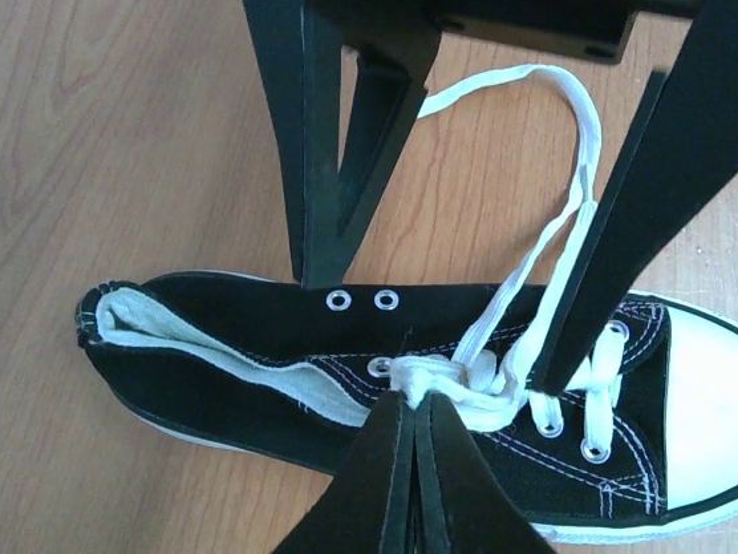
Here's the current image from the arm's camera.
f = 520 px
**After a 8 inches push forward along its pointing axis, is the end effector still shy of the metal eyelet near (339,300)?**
nope

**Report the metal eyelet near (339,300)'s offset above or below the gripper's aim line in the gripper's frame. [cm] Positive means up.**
-2.8

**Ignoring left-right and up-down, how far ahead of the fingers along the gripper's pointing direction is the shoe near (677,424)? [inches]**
2.3

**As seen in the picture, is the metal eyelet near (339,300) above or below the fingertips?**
above

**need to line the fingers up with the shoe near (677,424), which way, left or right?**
right

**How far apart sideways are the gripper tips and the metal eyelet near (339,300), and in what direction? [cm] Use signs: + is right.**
-2.8

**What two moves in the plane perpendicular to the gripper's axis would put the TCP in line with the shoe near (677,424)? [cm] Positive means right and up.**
(8.8, -5.8)

